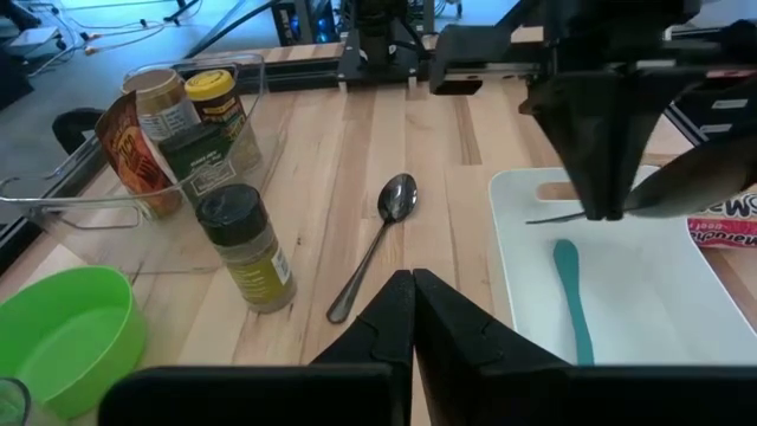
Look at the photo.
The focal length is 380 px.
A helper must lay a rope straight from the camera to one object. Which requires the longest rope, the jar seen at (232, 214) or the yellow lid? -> The yellow lid
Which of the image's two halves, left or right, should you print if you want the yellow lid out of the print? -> Right
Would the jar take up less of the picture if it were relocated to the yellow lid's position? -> Yes
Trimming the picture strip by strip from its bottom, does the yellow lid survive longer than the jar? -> Yes
